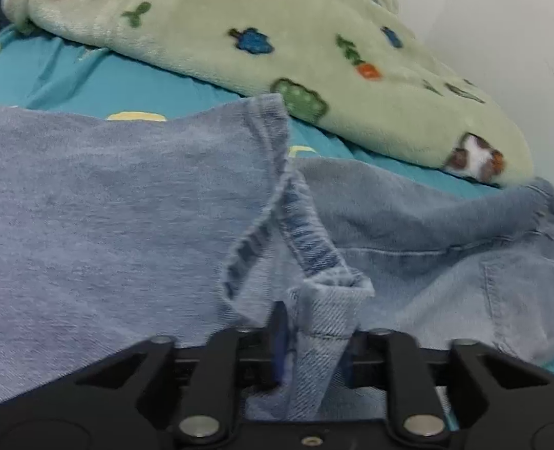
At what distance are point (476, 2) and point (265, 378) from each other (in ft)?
3.764

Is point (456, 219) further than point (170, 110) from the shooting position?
No

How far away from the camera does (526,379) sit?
0.070 meters

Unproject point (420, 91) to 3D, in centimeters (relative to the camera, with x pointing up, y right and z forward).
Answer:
(18.9, 19.9, 48.5)

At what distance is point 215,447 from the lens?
5.6 centimetres

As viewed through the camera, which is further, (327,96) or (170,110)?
(327,96)

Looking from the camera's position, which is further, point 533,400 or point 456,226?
point 456,226

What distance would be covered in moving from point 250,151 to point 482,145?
395 mm

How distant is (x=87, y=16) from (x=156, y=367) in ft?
1.596

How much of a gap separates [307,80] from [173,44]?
171 mm

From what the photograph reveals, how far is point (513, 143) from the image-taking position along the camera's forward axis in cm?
49.9

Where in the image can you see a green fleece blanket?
[227, 2]

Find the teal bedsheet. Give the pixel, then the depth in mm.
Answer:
(48, 79), 349 mm

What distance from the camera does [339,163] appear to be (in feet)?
0.930

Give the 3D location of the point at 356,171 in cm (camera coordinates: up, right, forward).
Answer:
(4.1, 5.9, 28.0)

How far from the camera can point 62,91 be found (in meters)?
0.335

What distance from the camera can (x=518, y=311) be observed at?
0.238 m

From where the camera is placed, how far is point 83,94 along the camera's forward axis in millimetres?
349

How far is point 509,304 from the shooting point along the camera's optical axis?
244mm
